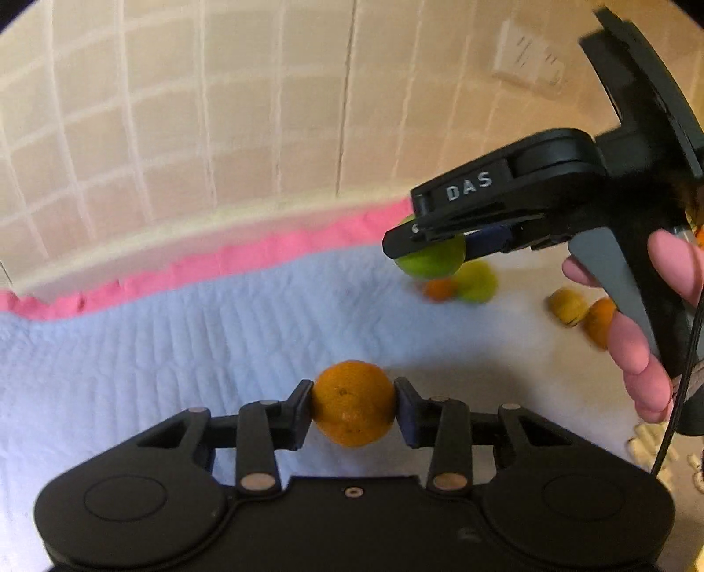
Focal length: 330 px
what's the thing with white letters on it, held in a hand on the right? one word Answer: gripper
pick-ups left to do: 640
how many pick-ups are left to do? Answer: 640 pick-ups
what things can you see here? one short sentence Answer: there are two black grippers, a hand, some orange, green and yellow fruit, a light blue cloth with a pink edge, and a tiled wall with a white socket or switch plate.
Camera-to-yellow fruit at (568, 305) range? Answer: 0.301 meters.
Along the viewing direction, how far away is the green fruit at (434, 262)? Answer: It's roughly 0.201 meters from the lens.
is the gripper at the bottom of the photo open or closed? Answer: closed on a fruit
